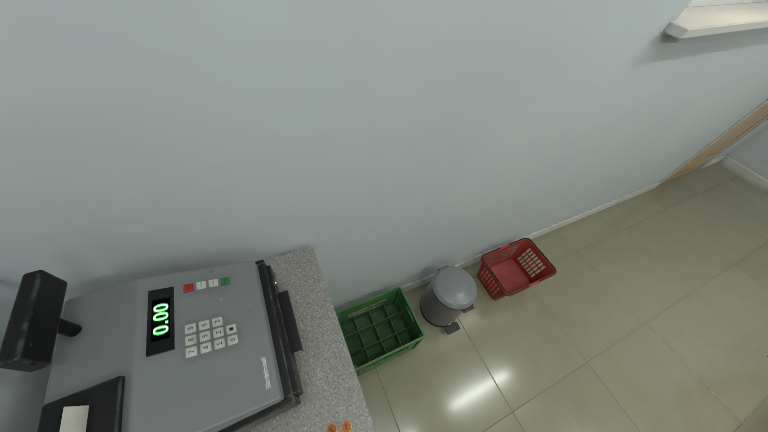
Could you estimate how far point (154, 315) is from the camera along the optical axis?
561mm

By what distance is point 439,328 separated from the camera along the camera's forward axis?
5.630ft

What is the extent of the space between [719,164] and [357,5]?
4.662m

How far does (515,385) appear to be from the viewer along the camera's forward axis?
1567 millimetres

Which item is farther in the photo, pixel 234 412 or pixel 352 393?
pixel 352 393

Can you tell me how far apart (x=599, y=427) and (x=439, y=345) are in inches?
36.45

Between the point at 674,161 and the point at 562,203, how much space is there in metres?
1.335

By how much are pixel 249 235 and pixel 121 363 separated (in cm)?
36.6

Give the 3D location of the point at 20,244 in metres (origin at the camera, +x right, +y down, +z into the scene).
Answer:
(-0.702, 0.055, 0.527)

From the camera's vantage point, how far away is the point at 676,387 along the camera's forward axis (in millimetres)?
1641

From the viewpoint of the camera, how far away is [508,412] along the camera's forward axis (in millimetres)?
1485

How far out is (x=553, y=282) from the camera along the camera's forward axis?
198.8 cm

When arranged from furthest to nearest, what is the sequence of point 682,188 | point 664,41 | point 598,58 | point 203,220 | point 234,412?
1. point 682,188
2. point 664,41
3. point 598,58
4. point 203,220
5. point 234,412

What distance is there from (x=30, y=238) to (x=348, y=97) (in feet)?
2.219

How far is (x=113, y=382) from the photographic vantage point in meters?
0.474

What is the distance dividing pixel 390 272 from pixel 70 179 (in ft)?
4.008

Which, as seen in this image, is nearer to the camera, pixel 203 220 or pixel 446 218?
pixel 203 220

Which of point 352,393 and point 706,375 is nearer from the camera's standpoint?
point 352,393

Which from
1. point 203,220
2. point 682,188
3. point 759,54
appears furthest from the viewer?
point 682,188

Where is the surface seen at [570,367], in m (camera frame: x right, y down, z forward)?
(1.129, 0.917, 1.652)

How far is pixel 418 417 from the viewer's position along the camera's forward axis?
56.44 inches

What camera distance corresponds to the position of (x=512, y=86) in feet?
2.506

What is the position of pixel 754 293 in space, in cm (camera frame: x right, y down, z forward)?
(284.4, 59.5, 209.5)
